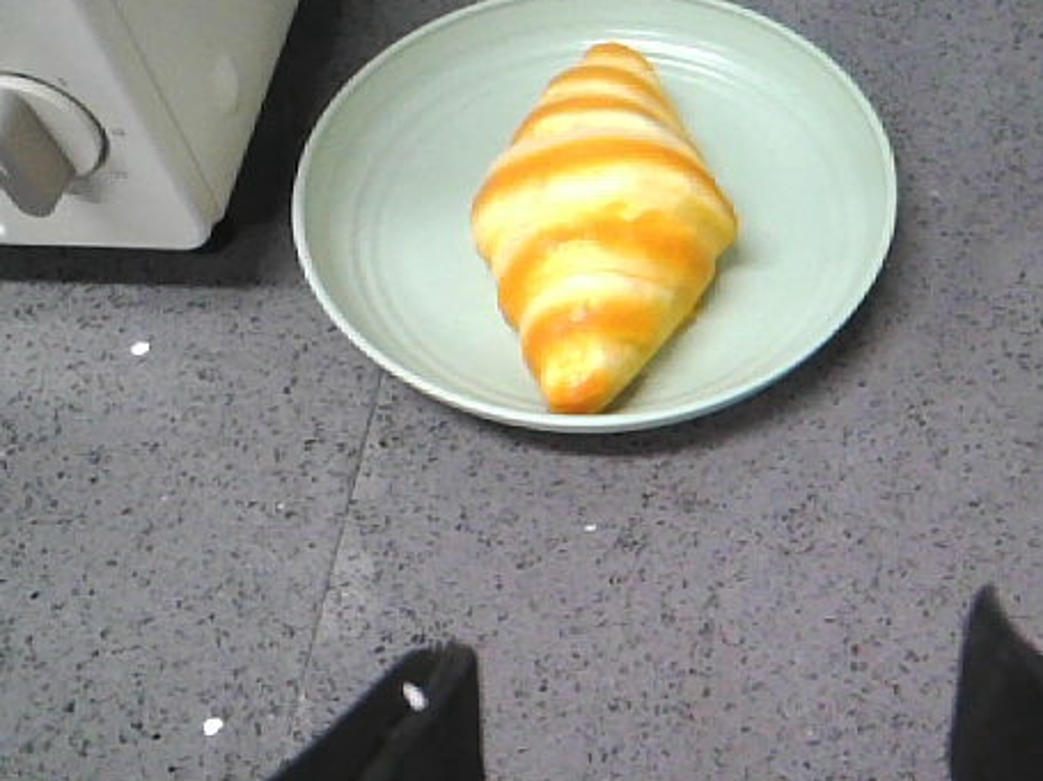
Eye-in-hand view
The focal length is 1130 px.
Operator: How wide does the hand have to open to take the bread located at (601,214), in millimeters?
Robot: 73
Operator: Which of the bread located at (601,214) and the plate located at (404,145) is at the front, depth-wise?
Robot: bread
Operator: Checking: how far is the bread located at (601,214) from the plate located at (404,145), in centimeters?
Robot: 10.7
